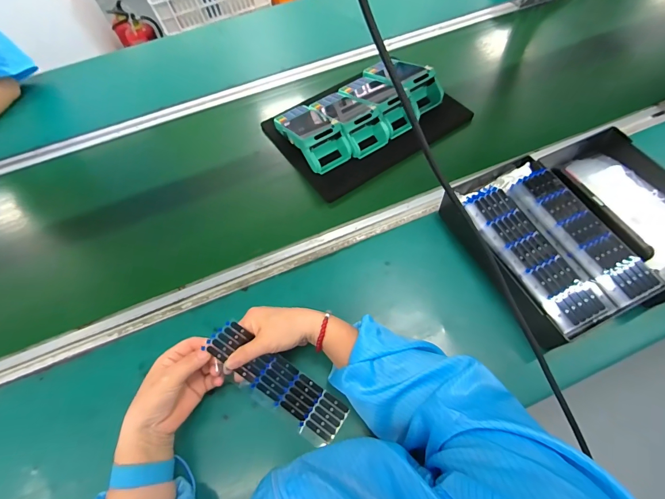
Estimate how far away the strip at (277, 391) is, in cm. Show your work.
Edge pixels: (211, 335), (338, 432)
Actual size ≈ 19.6 cm
Size in pixels = sqrt((338 - 211)^2 + (432 - 335)^2) = 160 px
Focal length ≈ 340 px
Depth = focal length * actual size / size in pixels = 340 * 19.6 / 160 = 41.7 cm
